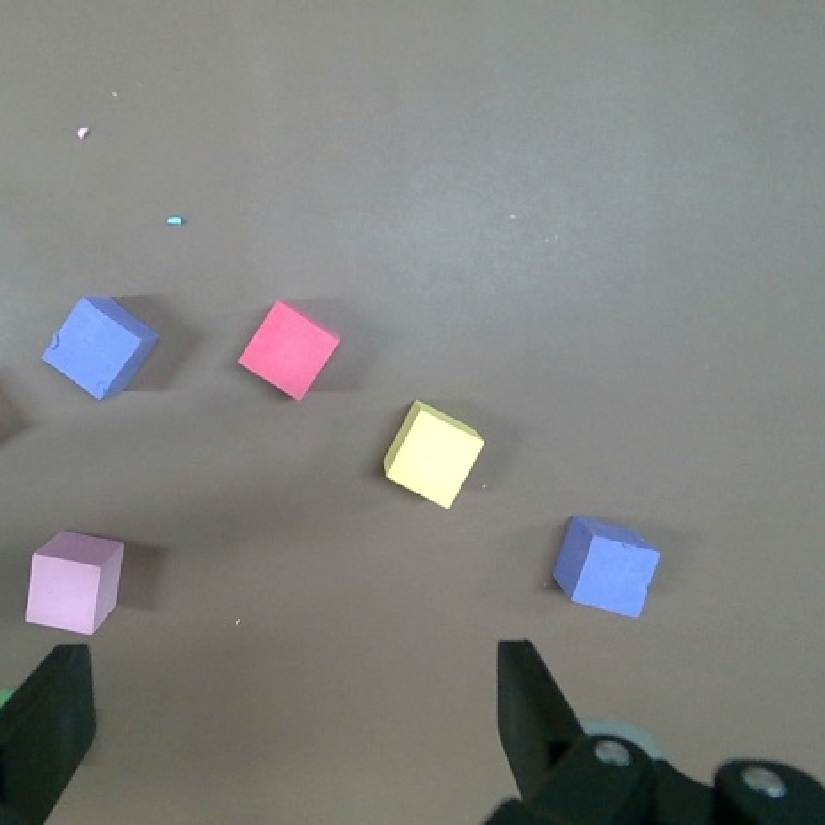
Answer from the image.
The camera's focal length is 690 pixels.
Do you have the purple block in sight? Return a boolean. true
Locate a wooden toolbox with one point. I don't see any wooden toolbox in this image.
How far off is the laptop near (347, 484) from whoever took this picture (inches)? I don't see any laptop in this image.
